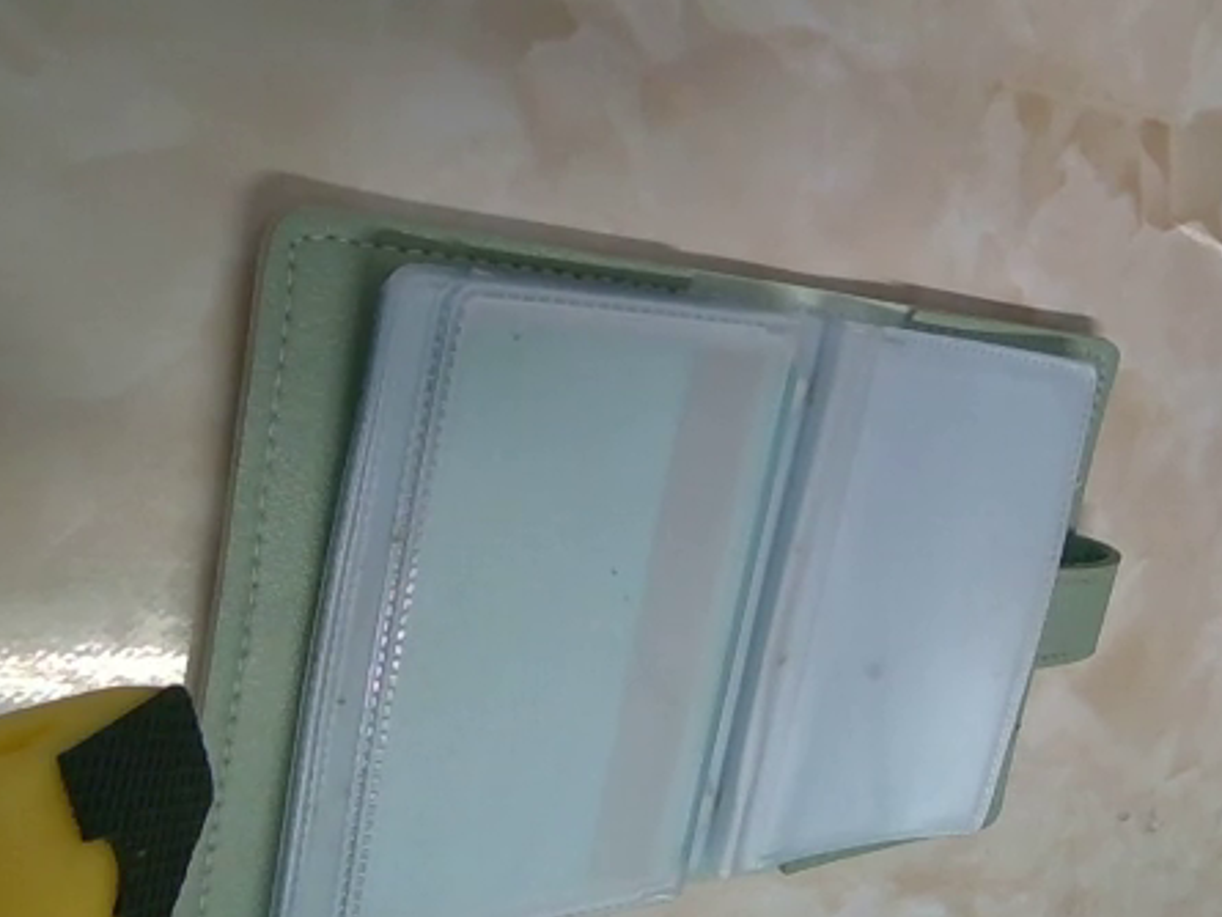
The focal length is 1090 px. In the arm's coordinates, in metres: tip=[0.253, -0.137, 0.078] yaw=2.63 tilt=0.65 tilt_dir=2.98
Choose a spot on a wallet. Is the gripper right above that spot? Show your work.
Wallet: pixel (641, 580)
Where the gripper would land: (469, 529)
Error right in the picture ≈ 0.025 m
Error up in the picture ≈ -0.014 m
Picture right, in the arm's axes = (cos(yaw), sin(yaw)) = (cos(2.63), sin(2.63)) = (-0.872, 0.490)
Picture up, in the arm's axes = (-sin(yaw), cos(yaw)) = (-0.490, -0.872)
Move = error right × picture right + error up × picture up = 0.025 × (-0.872, 0.490) + (-0.014) × (-0.490, -0.872) = (-0.015, 0.024) m
New position = tip + move = (0.253, -0.137) + (-0.015, 0.024) = (0.238, -0.113) m
Length of the move = √((-0.015)² + 0.024²) = 0.028 m
Lined up (within 0.02 m)? 0.028 ≥ 0.02, so no
